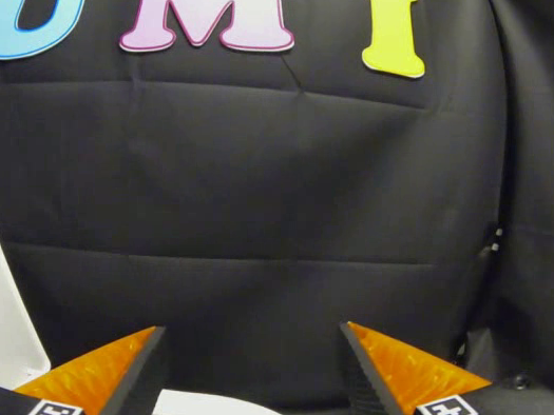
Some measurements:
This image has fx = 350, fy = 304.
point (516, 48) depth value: 67.2 cm.
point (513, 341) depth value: 68.2 cm.
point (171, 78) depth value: 62.3 cm.
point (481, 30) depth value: 71.3 cm.
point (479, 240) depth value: 78.8 cm.
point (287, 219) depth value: 68.5 cm.
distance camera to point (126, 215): 62.4 cm.
